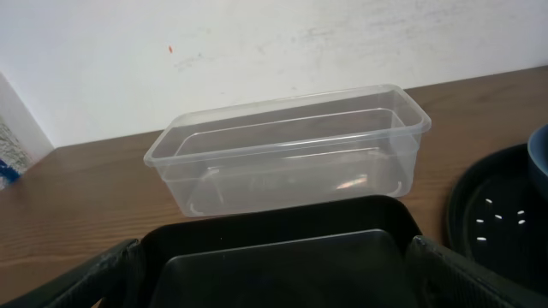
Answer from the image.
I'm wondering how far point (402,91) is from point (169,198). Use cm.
Estimated: 35.5 cm.
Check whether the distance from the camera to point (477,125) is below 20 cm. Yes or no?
no
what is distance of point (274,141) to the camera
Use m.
Roughly 0.420 m from the viewpoint.
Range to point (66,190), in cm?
49.1 cm, roughly.
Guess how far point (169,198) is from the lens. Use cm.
It's roughly 41.3 cm from the lens.
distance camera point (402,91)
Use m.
Around 0.349 m.
